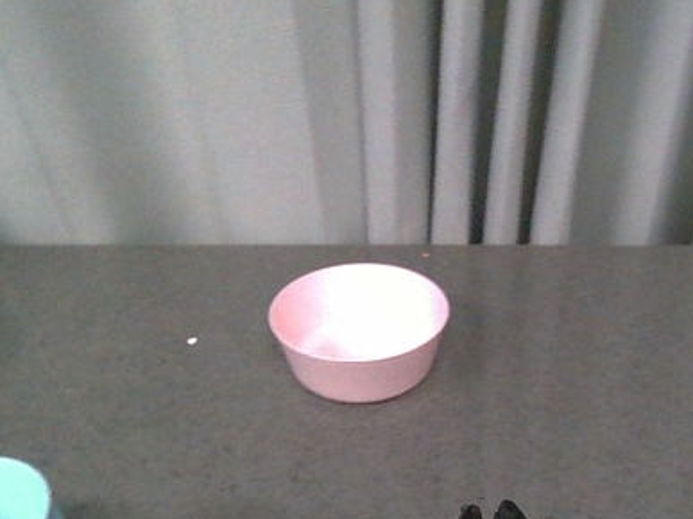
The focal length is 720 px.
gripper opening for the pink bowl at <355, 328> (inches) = 4.4
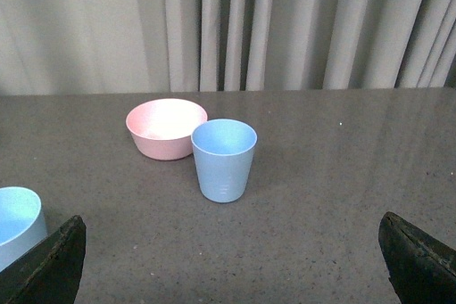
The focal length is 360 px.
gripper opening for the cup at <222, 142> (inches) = 2.6
